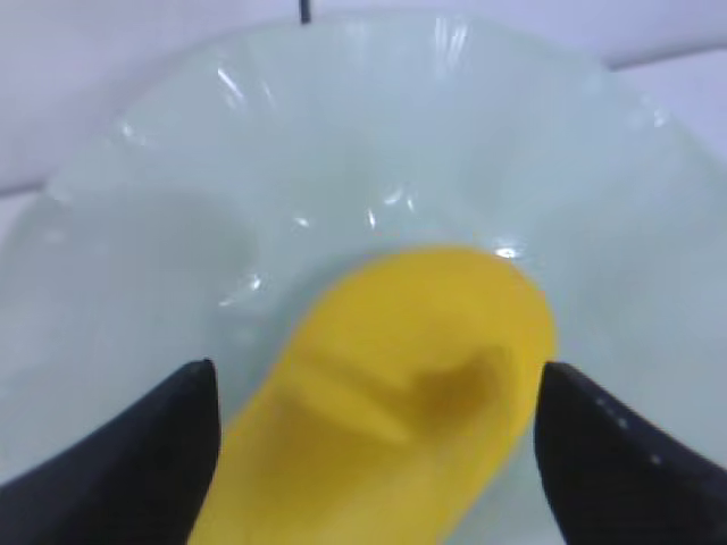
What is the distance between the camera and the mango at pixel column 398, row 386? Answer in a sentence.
The estimated depth of the mango at pixel column 398, row 386 from the camera is 13.6 cm.
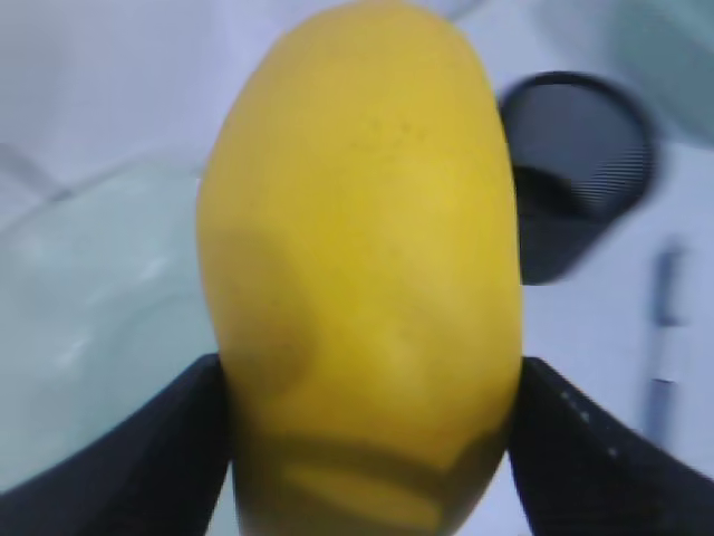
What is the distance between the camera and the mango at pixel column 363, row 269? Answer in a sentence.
The estimated depth of the mango at pixel column 363, row 269 from the camera is 8.3 cm.
